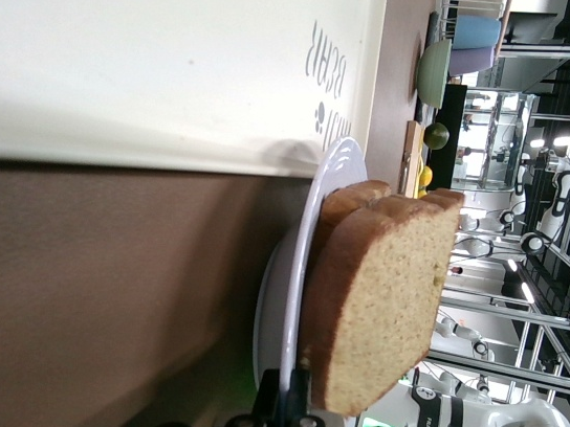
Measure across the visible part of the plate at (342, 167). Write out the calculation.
Real size ~ 13.7 cm
Edge pixels: (256, 383), (348, 137)
Apparent size = sqrt((348 - 256)**2 + (383 - 137)**2) = 263 px
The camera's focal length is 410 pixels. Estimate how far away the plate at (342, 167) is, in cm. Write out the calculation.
Distance from the camera = focal length * real size / apparent size = 410 * 13.7 / 263 = 21.4 cm
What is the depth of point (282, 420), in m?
0.137
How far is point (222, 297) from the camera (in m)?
0.169
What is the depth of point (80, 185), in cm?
9.3
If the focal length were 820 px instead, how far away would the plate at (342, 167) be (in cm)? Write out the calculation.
Distance from the camera = focal length * real size / apparent size = 820 * 13.7 / 263 = 42.7 cm
